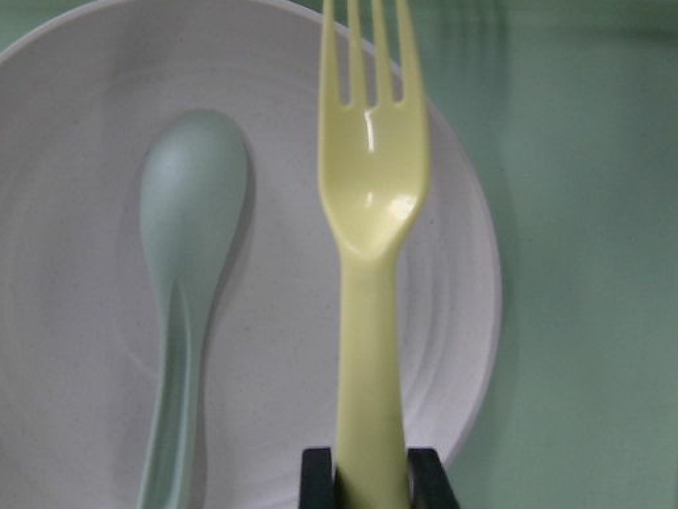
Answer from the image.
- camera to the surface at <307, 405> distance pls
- I'd say 8.6 in.
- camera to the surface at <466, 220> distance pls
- I'd say 7.8 in.
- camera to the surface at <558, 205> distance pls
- I'd say 8.6 in.
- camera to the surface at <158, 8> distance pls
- I'd say 7.4 in.
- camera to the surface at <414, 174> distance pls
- I'd say 6.3 in.
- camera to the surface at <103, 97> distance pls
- I'd say 8.1 in.
